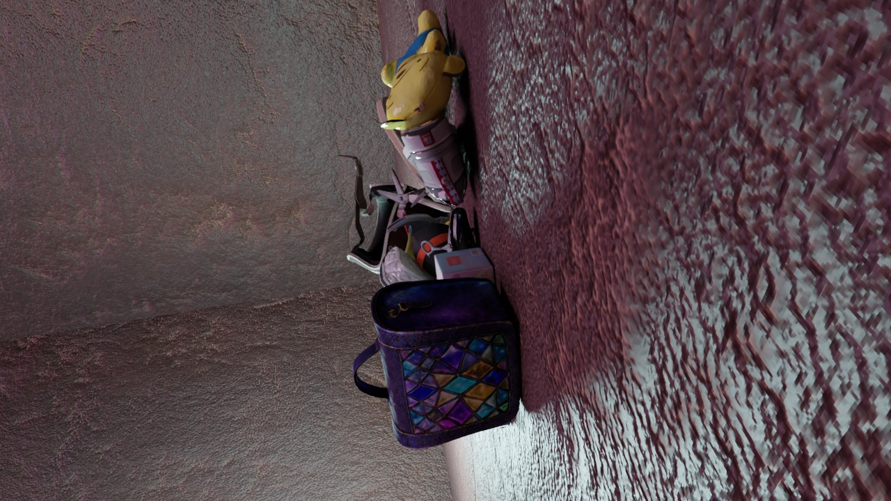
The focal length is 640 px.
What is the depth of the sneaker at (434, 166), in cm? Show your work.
Edges: (425, 123), (456, 205)
Physical span across the line of sight ≈ 14.0 cm
Apparent span = √((456 - 425)² + (205 - 123)²) = 88 px
Distance = focal length × physical span / apparent span = 640 × 14.0 / 88 = 101.8 cm
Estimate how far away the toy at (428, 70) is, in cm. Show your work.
Edges: (444, 35), (380, 126)
Physical span across the line of sight ≈ 16.9 cm
Apparent span = √((444 - 380)² + (126 - 35)²) = 111 px
Distance = focal length × physical span / apparent span = 640 × 16.9 / 111 = 97.4 cm
